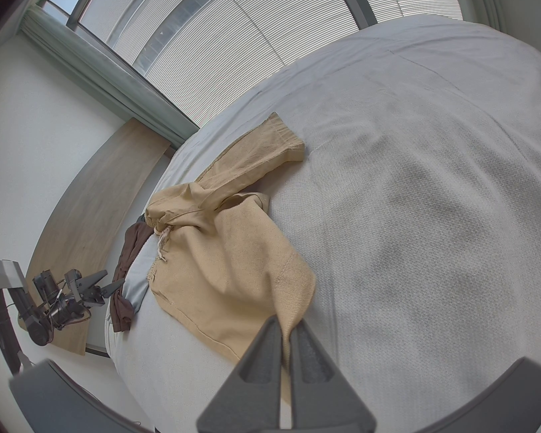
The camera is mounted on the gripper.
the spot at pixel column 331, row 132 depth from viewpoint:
22.1 centimeters
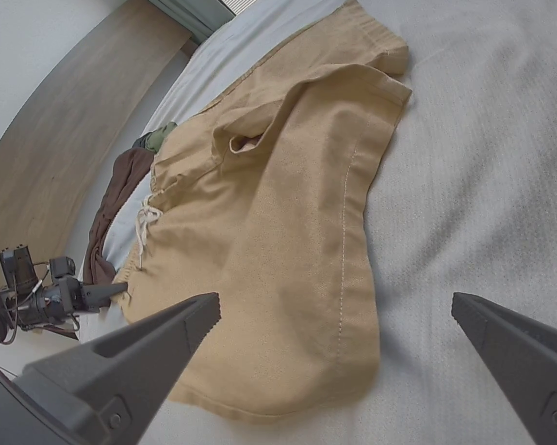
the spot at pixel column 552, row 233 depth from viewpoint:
7.1 centimeters
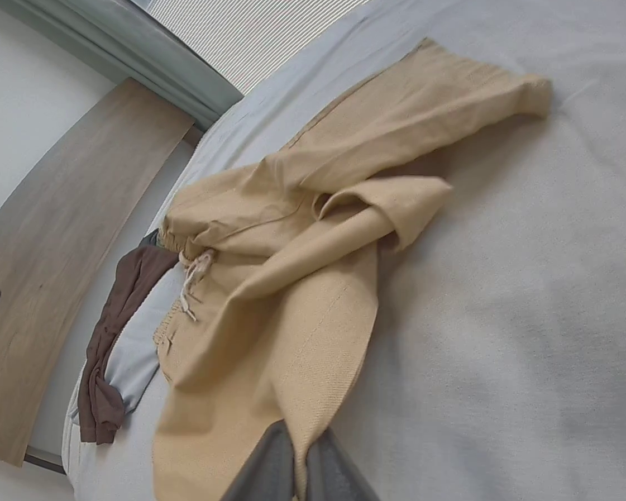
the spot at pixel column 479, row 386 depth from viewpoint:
10.9 centimeters
